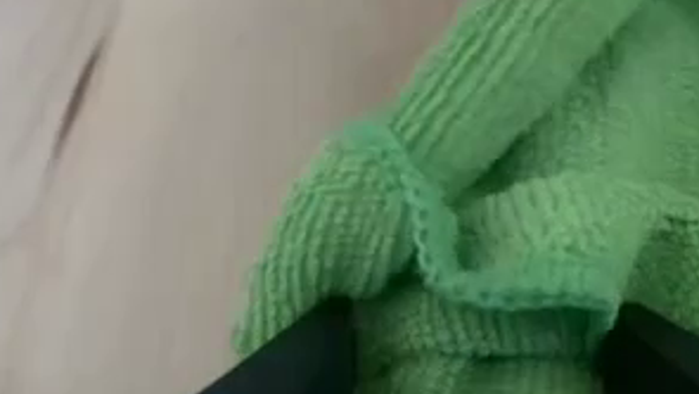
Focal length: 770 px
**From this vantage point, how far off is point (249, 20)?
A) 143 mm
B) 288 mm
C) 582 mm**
A

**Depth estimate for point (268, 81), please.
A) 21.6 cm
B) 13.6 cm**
B

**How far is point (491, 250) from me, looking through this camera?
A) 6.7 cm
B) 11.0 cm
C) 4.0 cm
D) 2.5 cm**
B

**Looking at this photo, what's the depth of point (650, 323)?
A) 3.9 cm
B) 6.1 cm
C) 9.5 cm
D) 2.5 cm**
C

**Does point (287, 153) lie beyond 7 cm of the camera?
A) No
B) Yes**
B

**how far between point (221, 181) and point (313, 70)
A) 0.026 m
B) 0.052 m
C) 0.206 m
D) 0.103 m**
A

